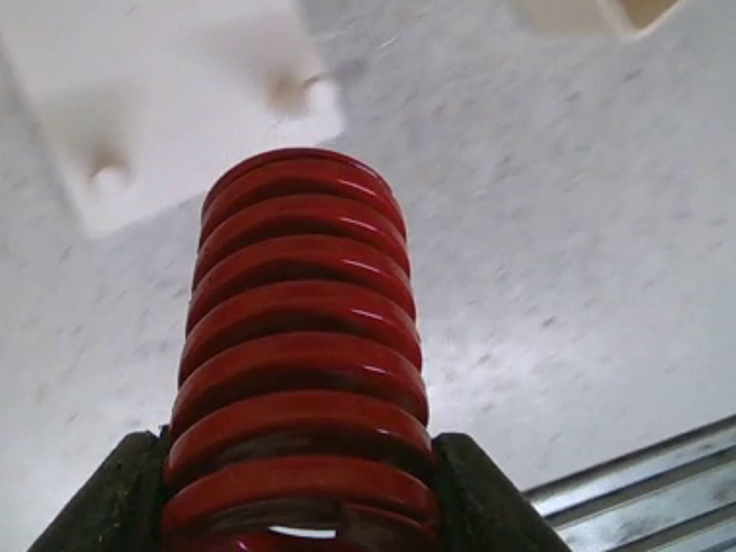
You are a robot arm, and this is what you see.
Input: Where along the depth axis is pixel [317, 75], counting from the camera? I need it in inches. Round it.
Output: about 13 inches
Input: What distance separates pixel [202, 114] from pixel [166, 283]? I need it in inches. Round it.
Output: about 3 inches
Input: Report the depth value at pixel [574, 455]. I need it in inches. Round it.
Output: about 16 inches
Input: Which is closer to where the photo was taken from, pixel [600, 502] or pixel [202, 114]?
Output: pixel [202, 114]
